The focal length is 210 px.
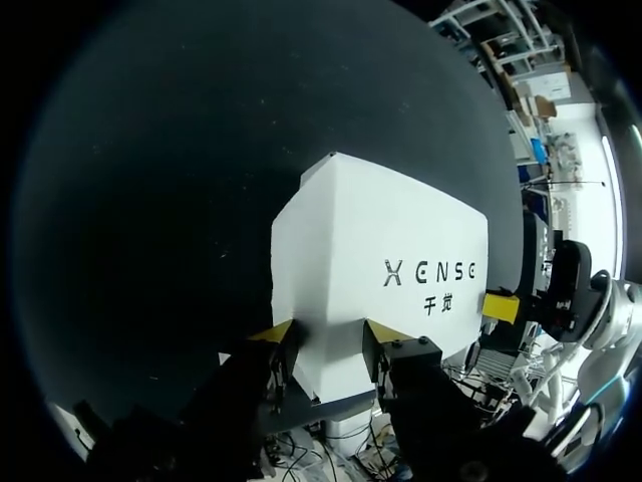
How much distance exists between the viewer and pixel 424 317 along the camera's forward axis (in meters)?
0.140

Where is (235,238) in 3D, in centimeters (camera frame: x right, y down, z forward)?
(-5.8, -0.6, 12.0)

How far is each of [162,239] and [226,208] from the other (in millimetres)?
46

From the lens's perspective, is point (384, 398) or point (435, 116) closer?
point (384, 398)

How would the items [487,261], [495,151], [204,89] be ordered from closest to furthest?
[204,89], [487,261], [495,151]

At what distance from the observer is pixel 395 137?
0.177 metres

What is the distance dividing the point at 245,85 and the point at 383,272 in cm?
16.4

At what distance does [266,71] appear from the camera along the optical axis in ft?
0.387

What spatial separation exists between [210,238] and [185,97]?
10.6cm

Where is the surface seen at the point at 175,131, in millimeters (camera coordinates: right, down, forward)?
(-102, -77, 94)

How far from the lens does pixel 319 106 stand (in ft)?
0.460

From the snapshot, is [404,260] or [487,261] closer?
[404,260]

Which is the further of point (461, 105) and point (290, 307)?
point (461, 105)

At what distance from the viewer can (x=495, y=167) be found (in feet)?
1.024

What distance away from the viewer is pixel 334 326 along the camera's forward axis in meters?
0.107

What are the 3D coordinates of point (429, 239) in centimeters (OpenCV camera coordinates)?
(7.1, -0.6, 14.0)

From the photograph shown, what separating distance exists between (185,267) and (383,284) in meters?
0.120

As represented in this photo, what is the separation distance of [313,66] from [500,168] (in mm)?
438

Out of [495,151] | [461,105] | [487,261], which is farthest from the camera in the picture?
[495,151]

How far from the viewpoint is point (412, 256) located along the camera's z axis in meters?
0.132

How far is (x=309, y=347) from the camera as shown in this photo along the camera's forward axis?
0.362ft

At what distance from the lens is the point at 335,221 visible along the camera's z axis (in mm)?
105

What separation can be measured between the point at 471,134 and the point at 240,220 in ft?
1.229
